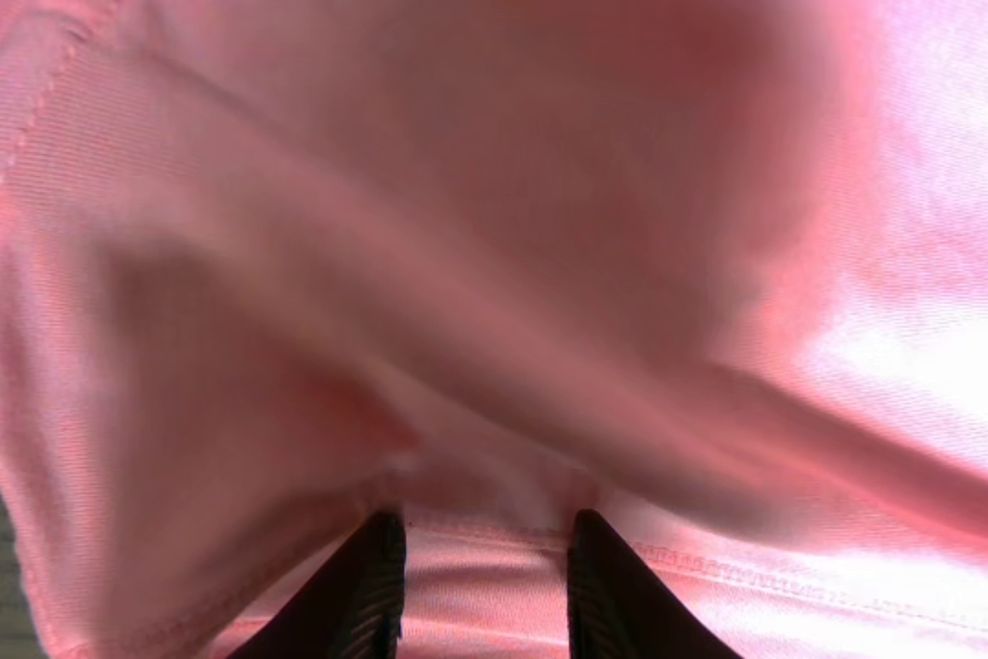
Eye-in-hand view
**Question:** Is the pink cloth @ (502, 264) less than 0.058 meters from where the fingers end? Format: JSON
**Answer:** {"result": true}

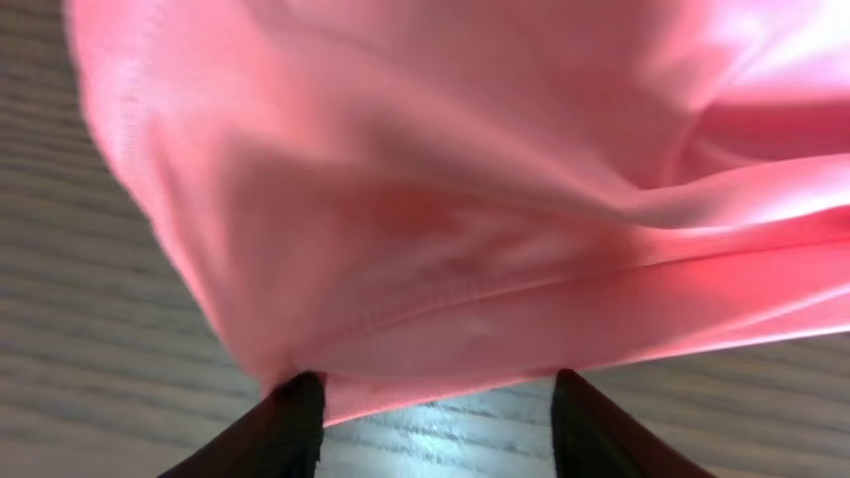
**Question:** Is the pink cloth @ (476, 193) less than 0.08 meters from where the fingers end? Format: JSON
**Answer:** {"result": true}

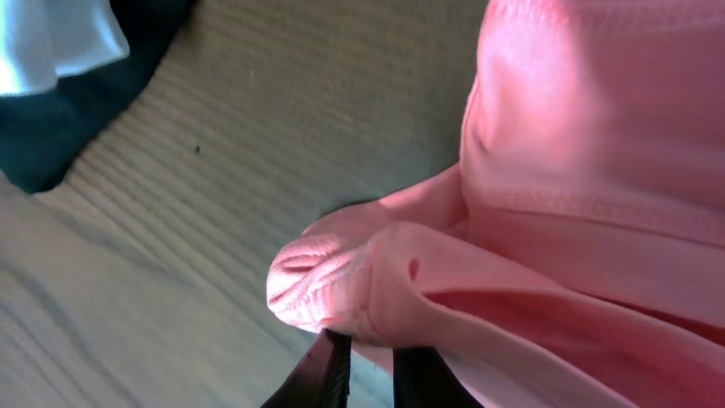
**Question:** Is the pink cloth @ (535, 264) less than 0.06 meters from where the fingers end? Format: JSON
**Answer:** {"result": true}

